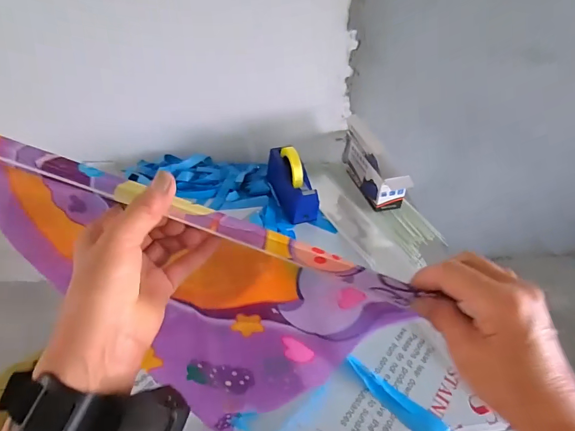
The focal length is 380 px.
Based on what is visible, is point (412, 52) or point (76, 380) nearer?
point (76, 380)

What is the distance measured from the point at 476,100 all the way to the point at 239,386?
128.4cm

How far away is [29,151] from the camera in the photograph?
30.0 centimetres

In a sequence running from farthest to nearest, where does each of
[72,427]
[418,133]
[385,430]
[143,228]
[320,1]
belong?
[418,133], [320,1], [385,430], [143,228], [72,427]

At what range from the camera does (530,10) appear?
1129mm

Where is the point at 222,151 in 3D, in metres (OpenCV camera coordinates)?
(-0.191, -0.189, 1.133)

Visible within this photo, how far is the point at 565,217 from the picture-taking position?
1388 mm

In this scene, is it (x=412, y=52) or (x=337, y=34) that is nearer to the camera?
(x=337, y=34)

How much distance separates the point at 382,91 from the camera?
1450mm

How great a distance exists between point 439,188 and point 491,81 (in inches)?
16.99

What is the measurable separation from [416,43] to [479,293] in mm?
1285

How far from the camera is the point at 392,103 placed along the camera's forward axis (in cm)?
145.9

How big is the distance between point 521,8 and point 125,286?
1367 millimetres

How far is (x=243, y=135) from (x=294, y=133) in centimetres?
14.7

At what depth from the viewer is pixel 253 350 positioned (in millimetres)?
446

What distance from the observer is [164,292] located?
30.6 cm

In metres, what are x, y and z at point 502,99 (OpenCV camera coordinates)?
(0.723, -0.393, 1.294)

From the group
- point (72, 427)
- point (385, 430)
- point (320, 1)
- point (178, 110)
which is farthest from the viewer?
point (178, 110)

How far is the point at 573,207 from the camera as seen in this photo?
137.3 centimetres

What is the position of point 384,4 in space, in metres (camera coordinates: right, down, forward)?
(0.317, -0.690, 1.257)

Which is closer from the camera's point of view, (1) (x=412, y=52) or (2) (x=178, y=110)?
(2) (x=178, y=110)

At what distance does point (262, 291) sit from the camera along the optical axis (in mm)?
386

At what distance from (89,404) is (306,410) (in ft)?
1.512
